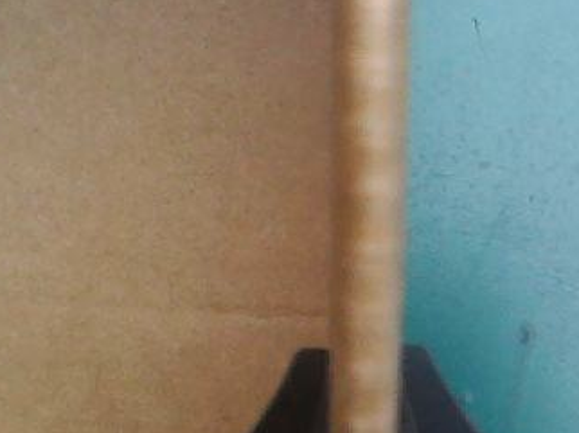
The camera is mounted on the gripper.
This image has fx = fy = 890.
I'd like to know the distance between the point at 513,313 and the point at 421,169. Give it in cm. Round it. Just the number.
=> 8
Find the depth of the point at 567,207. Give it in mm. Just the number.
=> 375
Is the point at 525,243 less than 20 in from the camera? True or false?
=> True
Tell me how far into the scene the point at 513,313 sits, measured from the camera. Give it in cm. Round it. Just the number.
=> 37
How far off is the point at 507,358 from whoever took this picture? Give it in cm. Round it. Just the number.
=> 37
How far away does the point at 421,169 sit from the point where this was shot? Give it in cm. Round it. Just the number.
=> 40
